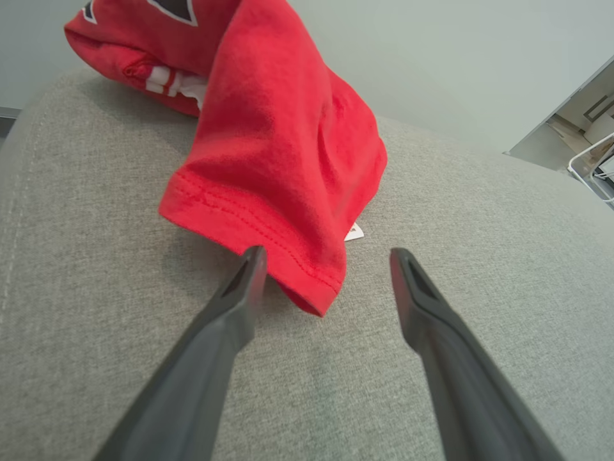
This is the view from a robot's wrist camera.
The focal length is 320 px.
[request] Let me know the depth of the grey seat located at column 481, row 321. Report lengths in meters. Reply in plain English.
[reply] 0.212 m, roughly.
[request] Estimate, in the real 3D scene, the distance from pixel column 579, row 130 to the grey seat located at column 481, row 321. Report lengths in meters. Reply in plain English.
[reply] Roughly 4.892 m.
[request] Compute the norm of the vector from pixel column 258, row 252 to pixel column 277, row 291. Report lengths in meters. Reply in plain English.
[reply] Just about 0.068 m.
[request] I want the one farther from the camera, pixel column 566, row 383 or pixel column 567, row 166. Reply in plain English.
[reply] pixel column 567, row 166
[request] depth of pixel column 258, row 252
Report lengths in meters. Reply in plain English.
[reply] I'd say 0.101 m.
